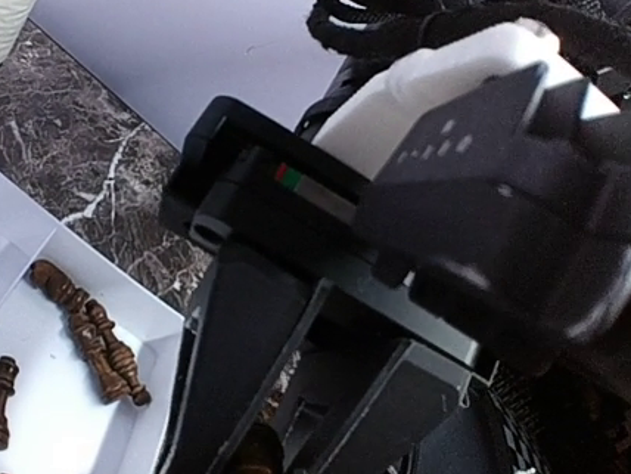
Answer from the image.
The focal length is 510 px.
Query: Please tell me the depth of the spot at (214,380) as seen from the camera. (Unit: m) Just the number.
Result: 0.098
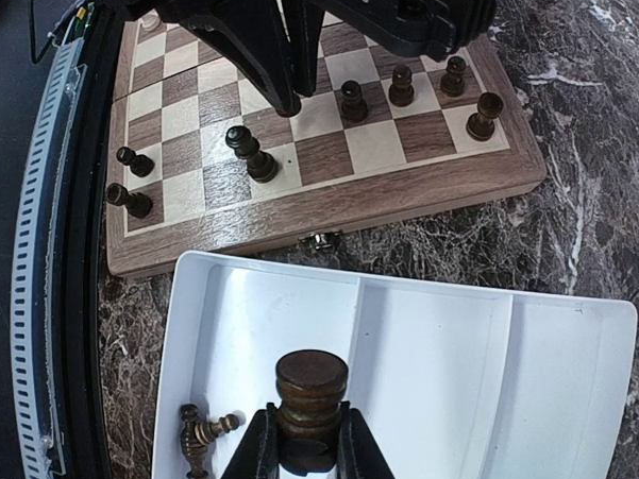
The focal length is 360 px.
Query: Please tell me the depth of the spot at (77,334) as seen from the camera. (Unit: m) Just the number.
Result: 0.241
